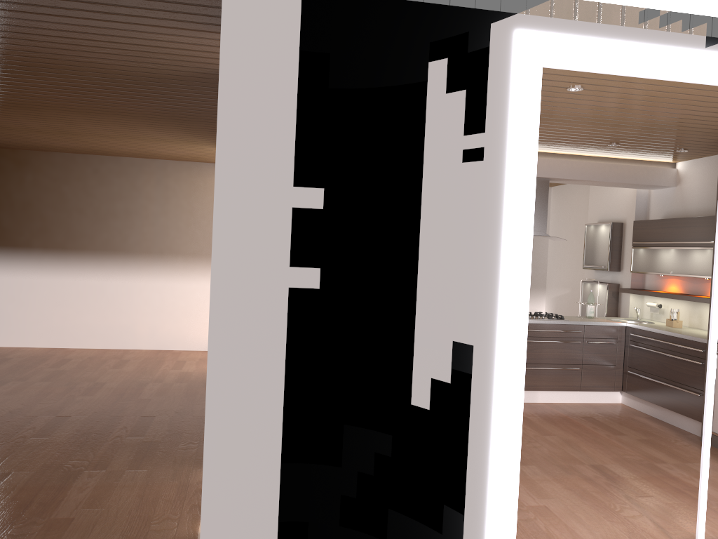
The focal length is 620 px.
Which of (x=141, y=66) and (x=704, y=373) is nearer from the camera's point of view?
(x=141, y=66)

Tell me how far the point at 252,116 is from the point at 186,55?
142 cm

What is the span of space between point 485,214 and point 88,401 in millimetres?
4610

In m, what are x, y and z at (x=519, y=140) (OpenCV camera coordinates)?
(0.76, -0.61, 2.95)

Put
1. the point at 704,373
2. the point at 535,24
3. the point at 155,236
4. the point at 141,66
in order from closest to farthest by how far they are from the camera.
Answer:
the point at 535,24 < the point at 141,66 < the point at 704,373 < the point at 155,236

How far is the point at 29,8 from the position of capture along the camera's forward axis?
317 centimetres

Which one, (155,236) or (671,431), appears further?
(155,236)

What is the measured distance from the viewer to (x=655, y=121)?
16.3 ft

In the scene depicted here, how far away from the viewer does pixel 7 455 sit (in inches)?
172

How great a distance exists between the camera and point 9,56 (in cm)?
404

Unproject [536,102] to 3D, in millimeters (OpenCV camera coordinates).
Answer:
(854, -800, 2986)

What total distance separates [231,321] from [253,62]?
1140 mm

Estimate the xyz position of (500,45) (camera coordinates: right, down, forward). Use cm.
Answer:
(67, -105, 291)

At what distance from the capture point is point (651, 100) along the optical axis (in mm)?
4342

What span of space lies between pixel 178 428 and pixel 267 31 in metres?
3.59

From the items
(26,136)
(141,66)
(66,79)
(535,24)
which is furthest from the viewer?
(26,136)

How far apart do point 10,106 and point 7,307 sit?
3.89m

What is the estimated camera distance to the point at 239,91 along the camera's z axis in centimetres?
272

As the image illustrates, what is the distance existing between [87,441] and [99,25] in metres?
3.05

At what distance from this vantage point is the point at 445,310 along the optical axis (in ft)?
9.57

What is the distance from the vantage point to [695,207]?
6.60m

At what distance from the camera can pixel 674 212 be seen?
273 inches

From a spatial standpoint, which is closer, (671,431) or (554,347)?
(671,431)
